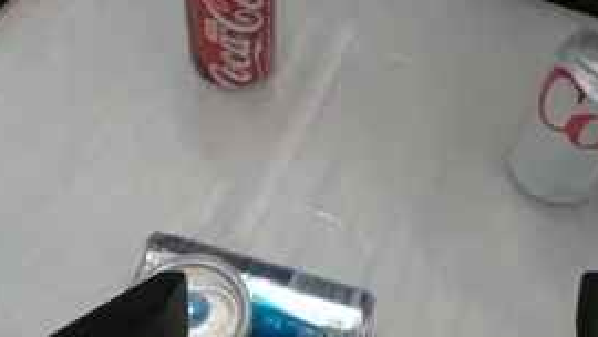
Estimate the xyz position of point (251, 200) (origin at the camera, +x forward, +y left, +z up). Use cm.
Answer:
(49.2, 3.2, -2.2)

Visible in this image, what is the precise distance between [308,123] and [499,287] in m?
0.179

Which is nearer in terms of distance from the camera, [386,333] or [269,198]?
[386,333]

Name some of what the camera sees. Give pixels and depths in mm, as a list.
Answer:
- table (428,302): 454 mm

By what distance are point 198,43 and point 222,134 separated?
0.221ft

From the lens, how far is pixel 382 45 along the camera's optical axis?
0.582 meters

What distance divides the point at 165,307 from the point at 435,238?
404 mm

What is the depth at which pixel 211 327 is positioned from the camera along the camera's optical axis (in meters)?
0.298

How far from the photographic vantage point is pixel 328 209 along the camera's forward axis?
19.29 inches

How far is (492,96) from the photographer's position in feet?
1.825

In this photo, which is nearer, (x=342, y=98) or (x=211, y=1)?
(x=211, y=1)

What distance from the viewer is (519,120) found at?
0.544 m

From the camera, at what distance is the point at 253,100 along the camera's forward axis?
543 mm

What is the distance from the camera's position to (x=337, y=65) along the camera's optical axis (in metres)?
0.567

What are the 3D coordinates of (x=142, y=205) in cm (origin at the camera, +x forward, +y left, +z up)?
(48.5, 10.5, -2.5)

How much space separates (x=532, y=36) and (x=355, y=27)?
5.88 inches

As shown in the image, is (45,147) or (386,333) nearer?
(386,333)

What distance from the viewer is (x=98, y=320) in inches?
3.42
